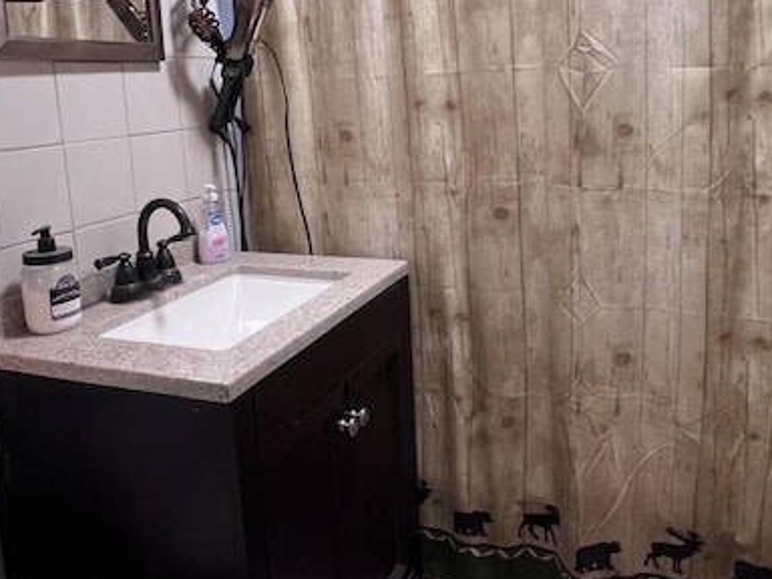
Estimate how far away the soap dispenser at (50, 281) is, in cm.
105.4
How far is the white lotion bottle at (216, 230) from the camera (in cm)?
144.8
